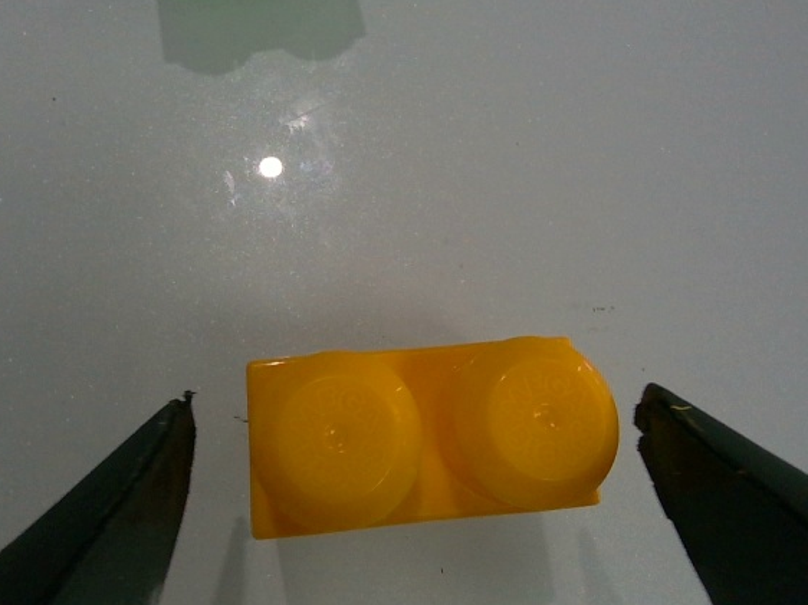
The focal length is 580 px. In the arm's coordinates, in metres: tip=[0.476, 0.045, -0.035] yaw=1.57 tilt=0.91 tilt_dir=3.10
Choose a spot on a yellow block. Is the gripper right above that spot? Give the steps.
Yellow block: pixel (368, 440)
Where the gripper would land: (398, 390)
Offset right in the image ≈ -0.007 m
Offset up in the image ≈ -0.009 m
Image right, in the arm's axes = (cos(yaw), sin(yaw)) = (cos(1.57), sin(1.57)) = (0.001, 1.000)
Image up, in the arm's axes = (-sin(yaw), cos(yaw)) = (-1.000, 0.001)
Move = offset right * image right + offset up * image up = -0.007 * (0.001, 1.000) + (-0.009) * (-1.000, 0.001) = (0.009, -0.007) m
Goal = tip + move = (0.476, 0.045) + (0.009, -0.007) = (0.485, 0.038) m
Distance to move = sqrt(0.009^2 + (-0.007)^2) = 0.011 m
Lined up (within 0.02 m)? 0.011 < 0.02, so yes
